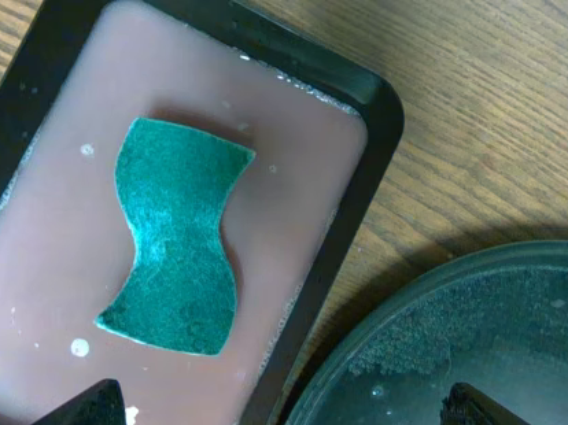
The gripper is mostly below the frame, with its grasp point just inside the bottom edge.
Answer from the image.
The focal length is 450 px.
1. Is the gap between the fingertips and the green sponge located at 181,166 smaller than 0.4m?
yes
